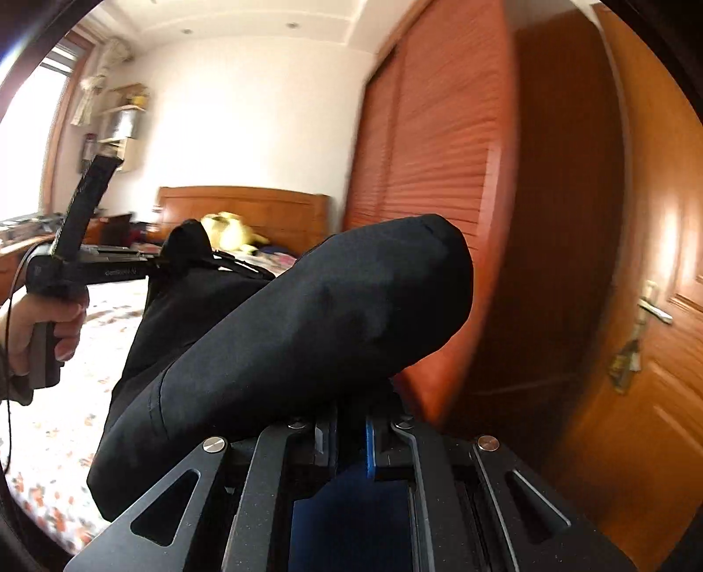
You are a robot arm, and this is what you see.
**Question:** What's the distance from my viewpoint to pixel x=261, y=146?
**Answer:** 1.71m

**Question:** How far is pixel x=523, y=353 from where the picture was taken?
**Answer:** 0.42m

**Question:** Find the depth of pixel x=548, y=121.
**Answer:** 0.28m

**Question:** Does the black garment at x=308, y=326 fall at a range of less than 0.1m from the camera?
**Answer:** yes

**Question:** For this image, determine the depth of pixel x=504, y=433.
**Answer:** 0.50m

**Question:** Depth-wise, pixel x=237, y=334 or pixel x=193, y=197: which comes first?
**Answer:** pixel x=237, y=334

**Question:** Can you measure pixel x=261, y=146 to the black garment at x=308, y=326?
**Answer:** 2.10m

